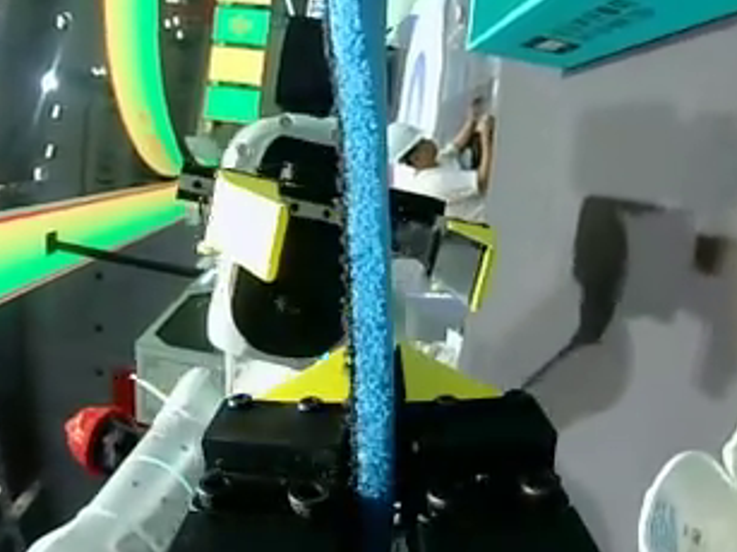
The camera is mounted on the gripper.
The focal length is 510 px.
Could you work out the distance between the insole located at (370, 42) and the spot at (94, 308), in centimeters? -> 830.4 centimeters.
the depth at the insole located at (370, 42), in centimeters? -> 6.2 centimeters.
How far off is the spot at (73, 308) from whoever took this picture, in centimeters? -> 707.5 centimeters.
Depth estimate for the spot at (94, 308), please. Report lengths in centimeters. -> 716.9 centimeters.
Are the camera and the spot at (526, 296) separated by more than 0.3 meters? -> Yes.
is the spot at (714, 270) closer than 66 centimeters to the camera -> Yes.
